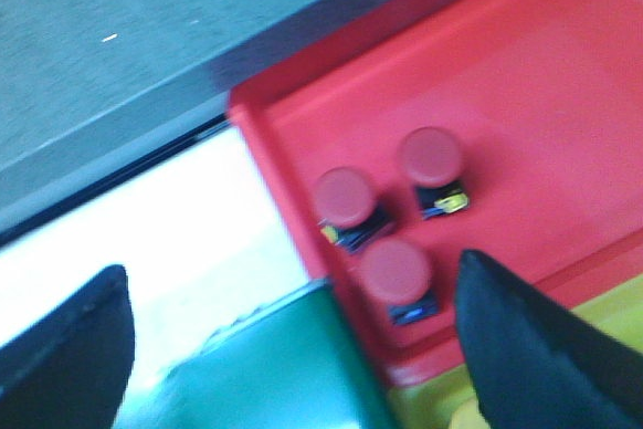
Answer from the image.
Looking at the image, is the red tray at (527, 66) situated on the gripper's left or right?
Going by the photo, right.
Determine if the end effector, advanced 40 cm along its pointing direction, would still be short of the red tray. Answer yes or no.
no
